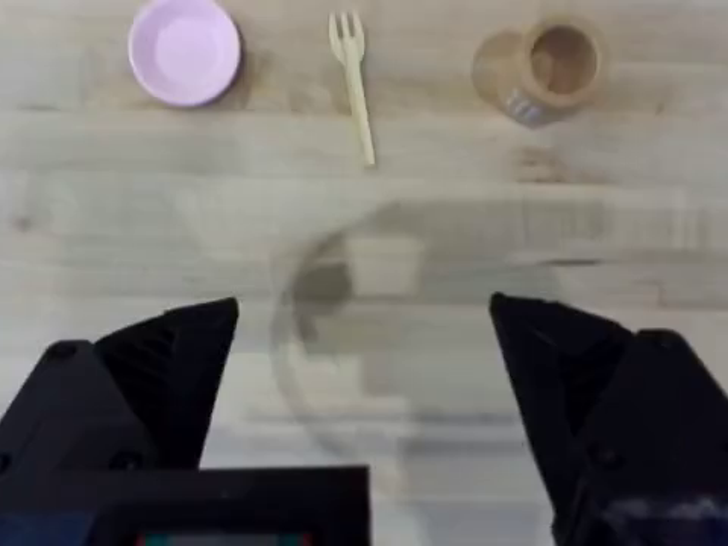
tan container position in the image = (551, 69)
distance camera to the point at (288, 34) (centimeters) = 40.4
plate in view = Yes
